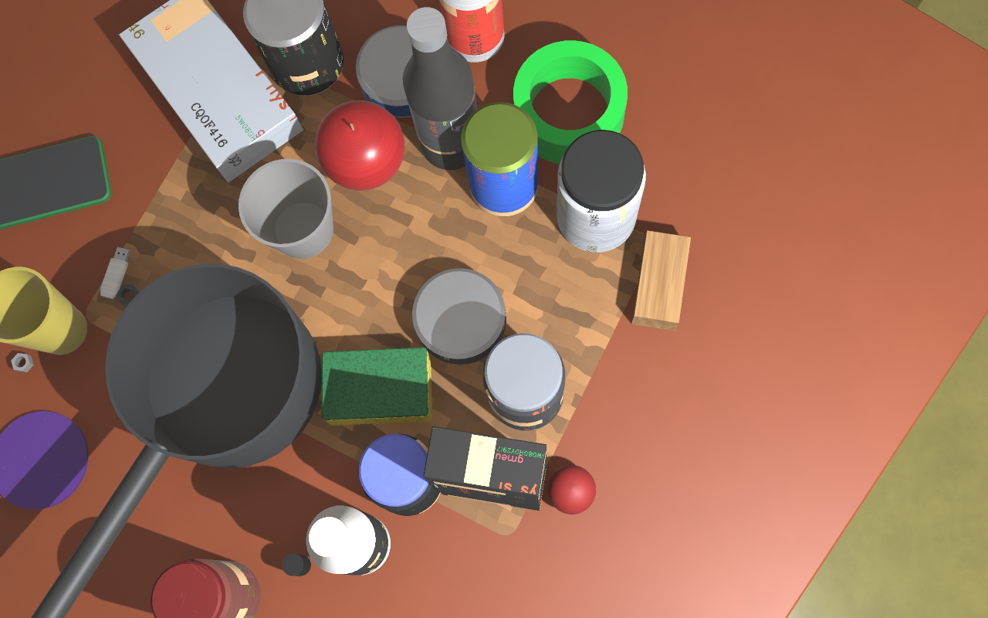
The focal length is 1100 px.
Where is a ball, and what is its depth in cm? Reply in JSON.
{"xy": [571, 490], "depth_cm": 94.8}
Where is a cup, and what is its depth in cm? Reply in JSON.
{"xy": [31, 311], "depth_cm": 102.8}
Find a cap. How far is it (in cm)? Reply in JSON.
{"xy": [296, 565], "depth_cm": 95.4}
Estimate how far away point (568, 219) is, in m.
0.982
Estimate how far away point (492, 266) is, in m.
1.045
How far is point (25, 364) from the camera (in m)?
1.034
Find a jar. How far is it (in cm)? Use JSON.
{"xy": [600, 190], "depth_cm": 92.4}
